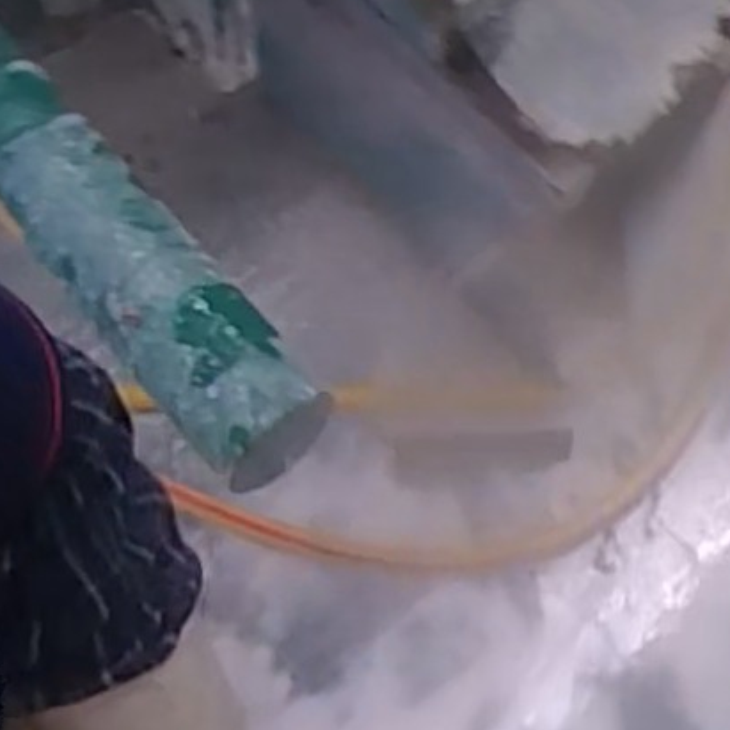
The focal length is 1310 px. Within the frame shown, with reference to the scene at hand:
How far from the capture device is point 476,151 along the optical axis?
1369 mm

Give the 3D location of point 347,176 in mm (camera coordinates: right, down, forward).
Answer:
(-20, -218, 1515)

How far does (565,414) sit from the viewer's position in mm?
1488

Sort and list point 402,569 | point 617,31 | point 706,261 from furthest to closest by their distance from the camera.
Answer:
point 706,261
point 402,569
point 617,31

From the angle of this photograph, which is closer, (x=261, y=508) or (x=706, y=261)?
(x=261, y=508)

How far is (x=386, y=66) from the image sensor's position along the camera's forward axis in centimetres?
139.7

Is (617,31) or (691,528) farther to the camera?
(691,528)

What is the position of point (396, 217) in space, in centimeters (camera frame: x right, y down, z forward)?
(3.6, -16.7, 148.0)

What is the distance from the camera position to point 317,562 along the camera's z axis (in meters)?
1.412

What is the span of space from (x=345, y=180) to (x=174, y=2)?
51.2cm

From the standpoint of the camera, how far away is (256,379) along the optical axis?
0.785 meters

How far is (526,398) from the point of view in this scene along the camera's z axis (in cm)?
147.9

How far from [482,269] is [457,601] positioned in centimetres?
36.3

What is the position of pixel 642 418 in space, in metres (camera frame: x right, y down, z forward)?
(0.322, 0.062, 1.505)

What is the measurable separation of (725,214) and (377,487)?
59.1 cm

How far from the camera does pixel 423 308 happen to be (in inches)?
58.56

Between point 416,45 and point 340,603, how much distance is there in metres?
0.592

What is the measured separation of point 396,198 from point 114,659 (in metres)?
1.051

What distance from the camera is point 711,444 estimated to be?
1486 millimetres

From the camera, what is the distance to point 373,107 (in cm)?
144.4

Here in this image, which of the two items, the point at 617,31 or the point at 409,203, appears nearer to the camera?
the point at 617,31

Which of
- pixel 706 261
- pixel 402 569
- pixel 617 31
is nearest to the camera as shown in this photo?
pixel 617 31

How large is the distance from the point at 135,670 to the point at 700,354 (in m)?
1.186
